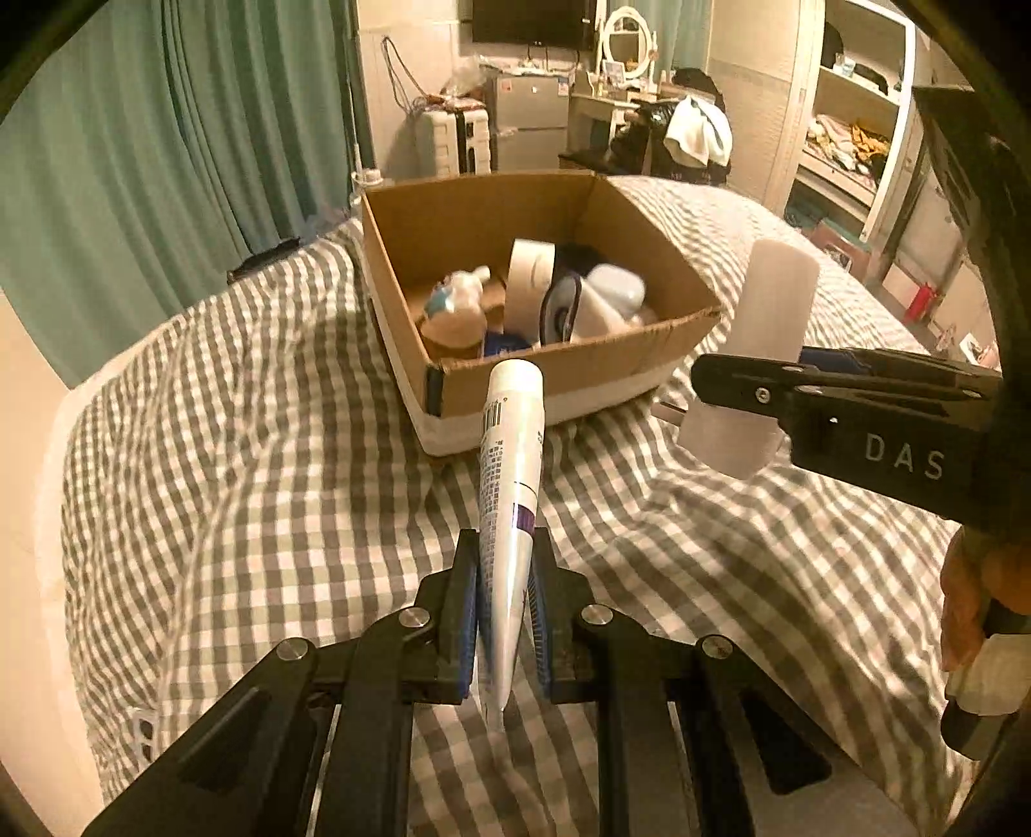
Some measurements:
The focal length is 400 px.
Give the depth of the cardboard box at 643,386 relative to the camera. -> 28.9 centimetres
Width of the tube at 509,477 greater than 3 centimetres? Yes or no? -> no
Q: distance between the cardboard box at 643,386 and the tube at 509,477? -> 21.8 centimetres
